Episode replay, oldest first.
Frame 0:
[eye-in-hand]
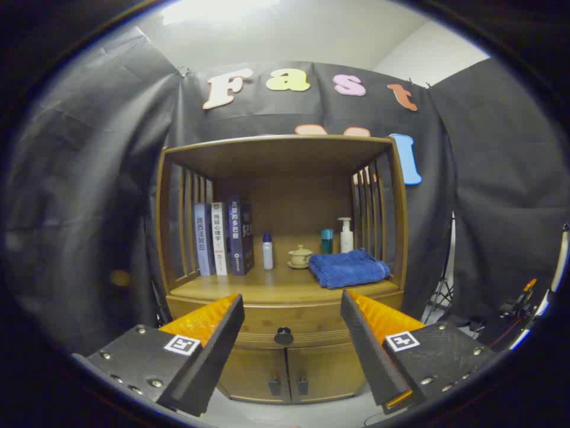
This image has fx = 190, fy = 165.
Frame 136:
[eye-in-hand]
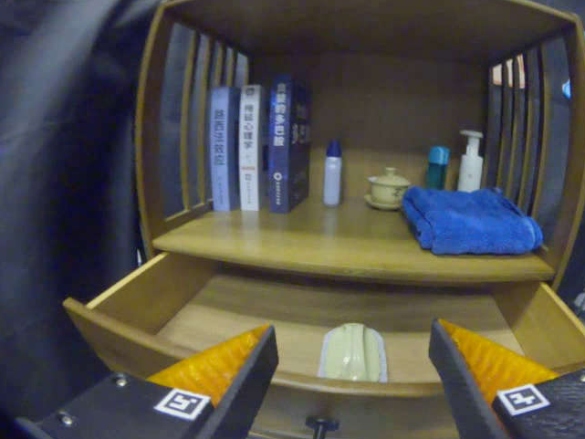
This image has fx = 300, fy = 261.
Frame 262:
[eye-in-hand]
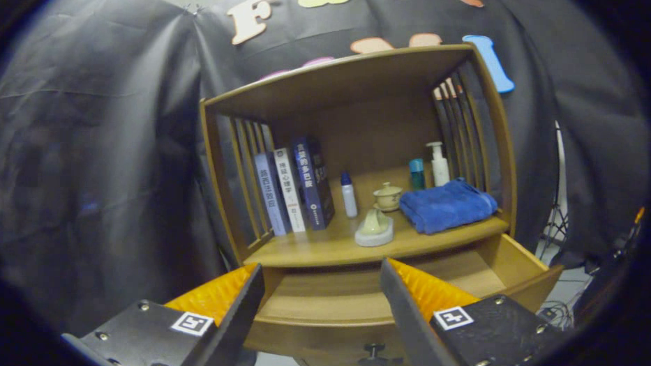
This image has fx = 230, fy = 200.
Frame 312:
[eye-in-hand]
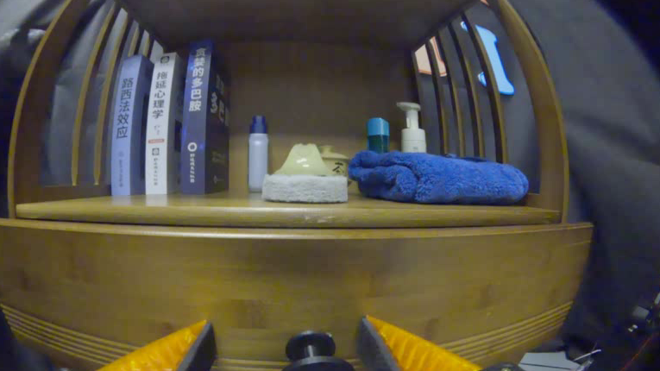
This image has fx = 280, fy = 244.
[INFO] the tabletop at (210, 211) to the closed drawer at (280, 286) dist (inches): 3
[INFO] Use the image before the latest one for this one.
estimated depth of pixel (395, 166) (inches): 27
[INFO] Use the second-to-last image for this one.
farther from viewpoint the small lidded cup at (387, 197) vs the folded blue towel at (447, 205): small lidded cup
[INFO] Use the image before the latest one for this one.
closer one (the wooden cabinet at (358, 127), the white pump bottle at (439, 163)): white pump bottle
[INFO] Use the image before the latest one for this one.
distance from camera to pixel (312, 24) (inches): 28
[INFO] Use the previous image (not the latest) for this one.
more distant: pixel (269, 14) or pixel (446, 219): pixel (269, 14)
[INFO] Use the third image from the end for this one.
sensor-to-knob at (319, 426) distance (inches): 7
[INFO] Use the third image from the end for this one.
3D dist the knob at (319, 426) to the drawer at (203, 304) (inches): 11
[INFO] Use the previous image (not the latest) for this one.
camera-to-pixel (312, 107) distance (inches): 25
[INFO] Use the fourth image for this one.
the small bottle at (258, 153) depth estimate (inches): 17
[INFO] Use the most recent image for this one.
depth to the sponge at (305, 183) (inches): 8
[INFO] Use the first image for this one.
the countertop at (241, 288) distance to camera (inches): 17
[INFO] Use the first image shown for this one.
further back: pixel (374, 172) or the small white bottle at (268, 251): small white bottle at (268, 251)
